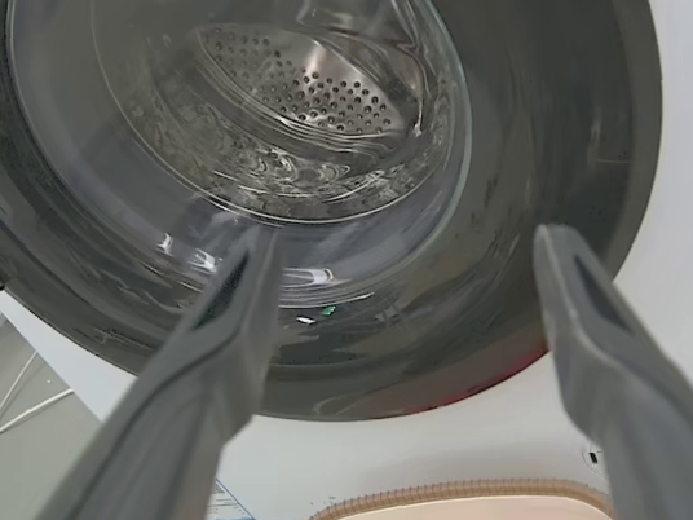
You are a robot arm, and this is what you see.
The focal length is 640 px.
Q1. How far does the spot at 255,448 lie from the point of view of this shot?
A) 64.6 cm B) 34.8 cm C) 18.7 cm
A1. A

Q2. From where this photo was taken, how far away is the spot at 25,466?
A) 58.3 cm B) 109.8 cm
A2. B

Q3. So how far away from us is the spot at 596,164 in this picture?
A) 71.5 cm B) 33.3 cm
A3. B

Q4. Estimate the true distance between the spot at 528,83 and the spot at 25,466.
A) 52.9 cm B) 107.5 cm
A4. B

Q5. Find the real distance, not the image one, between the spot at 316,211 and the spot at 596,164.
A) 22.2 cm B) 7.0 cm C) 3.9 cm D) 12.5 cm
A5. A

